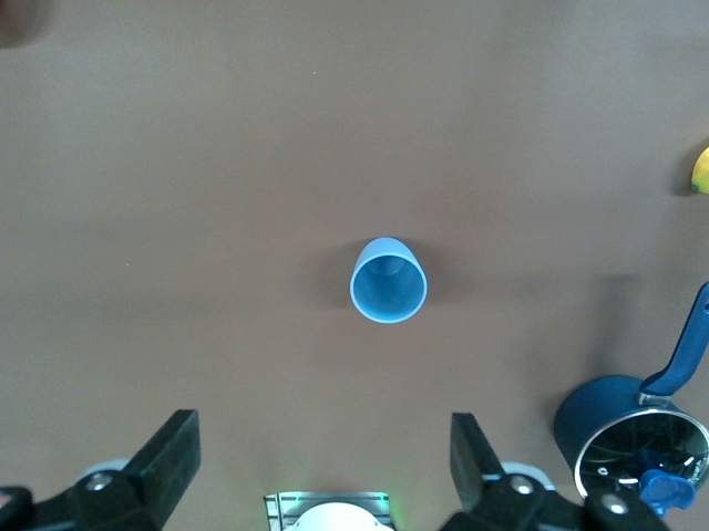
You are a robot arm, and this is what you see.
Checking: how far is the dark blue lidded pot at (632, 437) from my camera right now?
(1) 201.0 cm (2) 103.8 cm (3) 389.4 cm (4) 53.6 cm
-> (4) 53.6 cm
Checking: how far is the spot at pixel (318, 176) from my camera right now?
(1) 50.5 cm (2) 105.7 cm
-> (1) 50.5 cm
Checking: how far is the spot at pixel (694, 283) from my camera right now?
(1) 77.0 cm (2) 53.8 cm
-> (2) 53.8 cm
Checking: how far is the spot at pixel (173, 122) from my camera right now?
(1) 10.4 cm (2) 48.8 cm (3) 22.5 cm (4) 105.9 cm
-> (2) 48.8 cm
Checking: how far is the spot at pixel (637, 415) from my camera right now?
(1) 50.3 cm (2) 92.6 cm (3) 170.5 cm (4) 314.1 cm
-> (1) 50.3 cm
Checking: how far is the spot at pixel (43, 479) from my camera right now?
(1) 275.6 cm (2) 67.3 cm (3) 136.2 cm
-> (2) 67.3 cm
